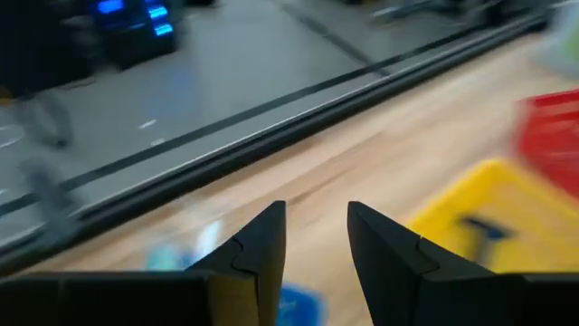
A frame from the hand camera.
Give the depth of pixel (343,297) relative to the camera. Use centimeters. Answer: 22.6
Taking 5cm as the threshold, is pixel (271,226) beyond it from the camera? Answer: Yes
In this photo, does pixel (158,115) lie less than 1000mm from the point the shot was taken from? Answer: No
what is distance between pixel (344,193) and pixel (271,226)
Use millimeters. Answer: 216
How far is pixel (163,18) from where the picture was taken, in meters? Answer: 2.039
